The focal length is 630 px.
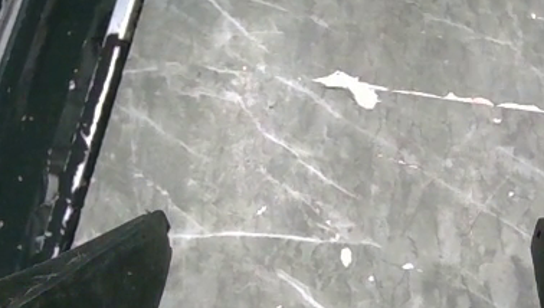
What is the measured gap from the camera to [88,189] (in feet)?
1.077

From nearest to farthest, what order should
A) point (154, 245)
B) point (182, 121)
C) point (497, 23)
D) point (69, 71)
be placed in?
point (154, 245), point (497, 23), point (182, 121), point (69, 71)

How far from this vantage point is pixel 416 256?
11.06 inches

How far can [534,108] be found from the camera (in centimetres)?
28.6

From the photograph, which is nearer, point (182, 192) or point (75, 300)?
point (75, 300)

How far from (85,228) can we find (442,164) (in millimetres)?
177

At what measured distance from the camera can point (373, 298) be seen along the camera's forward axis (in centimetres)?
28.1

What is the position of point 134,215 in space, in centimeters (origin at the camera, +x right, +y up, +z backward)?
(-6.5, -3.0, -31.9)

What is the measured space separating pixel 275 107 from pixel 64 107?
0.111 metres

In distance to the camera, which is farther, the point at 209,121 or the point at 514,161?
the point at 209,121

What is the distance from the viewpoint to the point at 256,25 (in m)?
0.332

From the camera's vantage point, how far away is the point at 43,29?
358 mm

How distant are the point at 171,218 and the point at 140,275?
176 mm

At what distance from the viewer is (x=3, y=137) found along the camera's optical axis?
0.345 m

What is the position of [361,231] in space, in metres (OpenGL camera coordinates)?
(0.043, -0.036, -0.290)

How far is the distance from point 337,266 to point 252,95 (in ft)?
0.317

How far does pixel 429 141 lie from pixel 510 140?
0.038 m

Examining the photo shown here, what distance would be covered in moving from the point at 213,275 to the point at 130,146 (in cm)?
8.0

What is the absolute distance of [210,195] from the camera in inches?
12.30

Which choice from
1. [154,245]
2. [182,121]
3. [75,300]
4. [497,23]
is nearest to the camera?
[75,300]

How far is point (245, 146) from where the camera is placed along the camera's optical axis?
31.5 cm

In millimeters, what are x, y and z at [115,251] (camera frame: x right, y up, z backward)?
(-30, -19, -128)

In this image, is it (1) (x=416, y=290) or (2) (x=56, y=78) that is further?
(2) (x=56, y=78)
